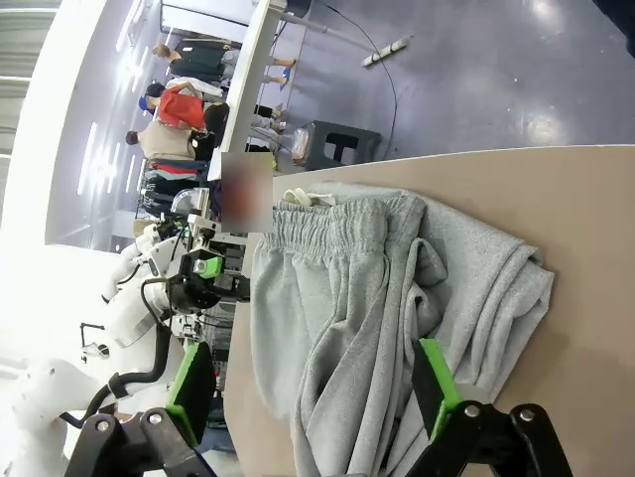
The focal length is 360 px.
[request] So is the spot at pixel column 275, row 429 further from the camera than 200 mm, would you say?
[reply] Yes
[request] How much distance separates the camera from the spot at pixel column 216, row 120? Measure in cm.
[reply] Depth: 174.6 cm.
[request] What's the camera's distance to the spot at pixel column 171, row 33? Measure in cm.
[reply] Approximately 526.5 cm.
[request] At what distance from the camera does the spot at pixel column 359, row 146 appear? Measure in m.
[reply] I'd say 2.009 m.
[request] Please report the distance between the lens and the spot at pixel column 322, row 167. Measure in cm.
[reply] 195.1 cm.
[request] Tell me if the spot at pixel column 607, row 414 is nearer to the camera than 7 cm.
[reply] No
